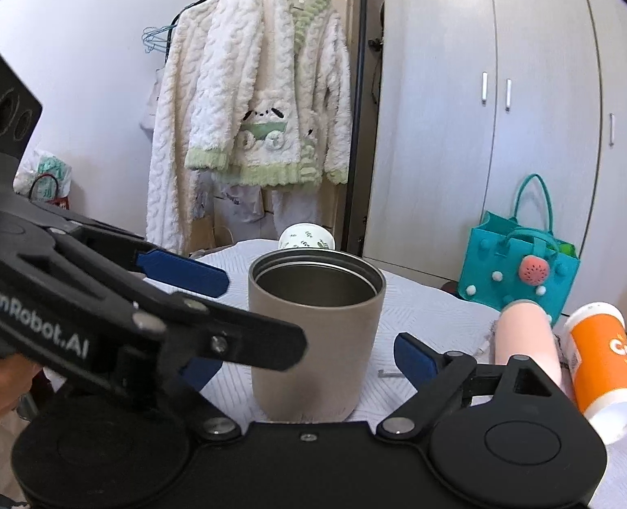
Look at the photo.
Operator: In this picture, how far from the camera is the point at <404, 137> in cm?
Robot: 83.5
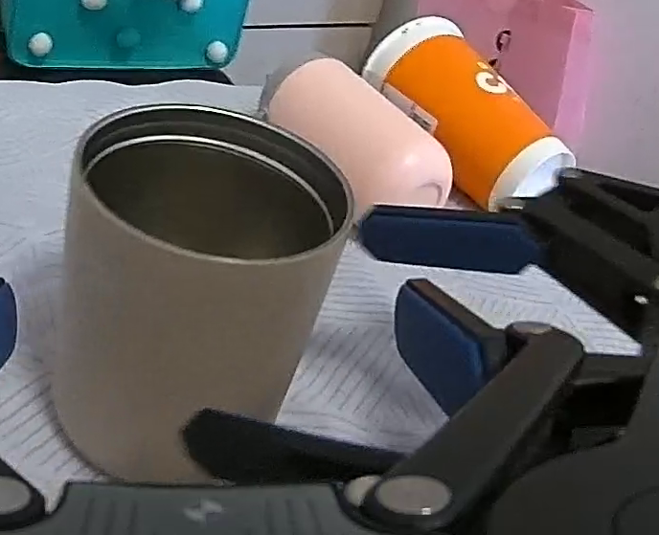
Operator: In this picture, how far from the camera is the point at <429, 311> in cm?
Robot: 14.8
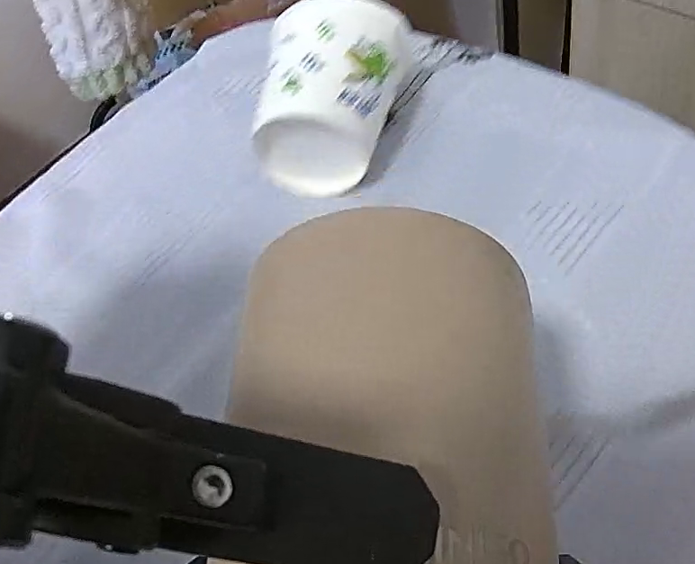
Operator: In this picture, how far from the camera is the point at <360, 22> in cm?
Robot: 29.6
